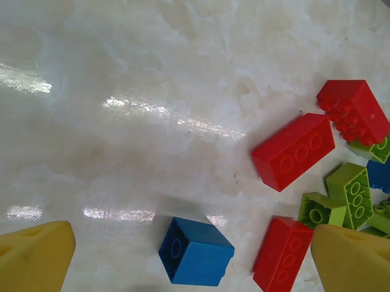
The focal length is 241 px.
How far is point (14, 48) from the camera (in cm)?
11.8
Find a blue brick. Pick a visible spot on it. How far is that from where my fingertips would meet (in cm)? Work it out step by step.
Where the fingertips would meet: at (192, 235), depth ~ 9.4 cm
Blue brick: at (196, 252), depth ~ 15.5 cm
Forward = object depth - fingertip depth = 15.5 - 9.4 = 6.1 cm
Right of the fingertips ~ 0.3 cm
Down from the fingertips ~ 3.4 cm
Distance = sqrt(forward**2 + right**2 + down**2) = sqrt(6.1**2 + 0.3**2 + 3.4**2) = 7.0 cm
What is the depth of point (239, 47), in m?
0.166
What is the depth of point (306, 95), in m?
0.201
